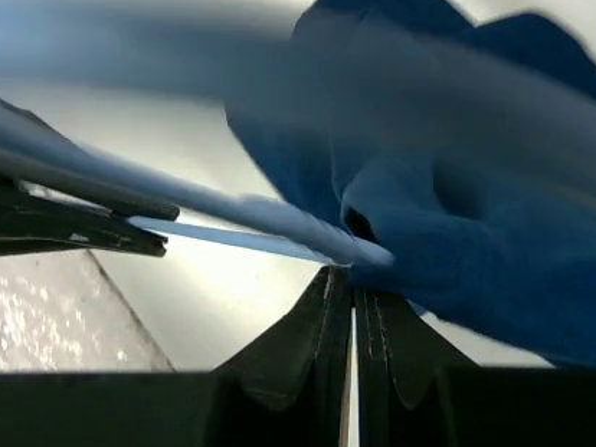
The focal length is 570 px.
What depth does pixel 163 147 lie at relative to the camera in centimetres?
50.2

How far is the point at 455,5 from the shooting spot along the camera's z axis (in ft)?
1.443

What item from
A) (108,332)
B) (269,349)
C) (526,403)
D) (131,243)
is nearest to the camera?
(526,403)

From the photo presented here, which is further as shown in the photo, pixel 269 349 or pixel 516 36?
pixel 516 36

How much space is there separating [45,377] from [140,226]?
0.180 meters

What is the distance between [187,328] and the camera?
1.633 feet

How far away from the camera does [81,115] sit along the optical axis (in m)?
0.522

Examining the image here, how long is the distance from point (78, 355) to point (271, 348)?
48.0cm

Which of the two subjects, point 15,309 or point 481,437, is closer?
point 481,437

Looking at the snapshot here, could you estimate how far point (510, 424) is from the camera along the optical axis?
32 millimetres

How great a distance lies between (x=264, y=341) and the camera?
93 mm

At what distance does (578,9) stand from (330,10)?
7.79 inches

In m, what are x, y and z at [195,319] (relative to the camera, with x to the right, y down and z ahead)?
(-0.086, 0.081, 0.496)

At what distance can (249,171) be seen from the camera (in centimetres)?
48.4

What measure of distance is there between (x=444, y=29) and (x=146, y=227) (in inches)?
12.85

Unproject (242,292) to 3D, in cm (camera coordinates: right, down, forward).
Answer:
(-4.5, 5.8, 48.6)

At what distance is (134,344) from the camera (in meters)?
0.508

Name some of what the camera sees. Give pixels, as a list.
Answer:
- soft navy t-shirt [546, 273]
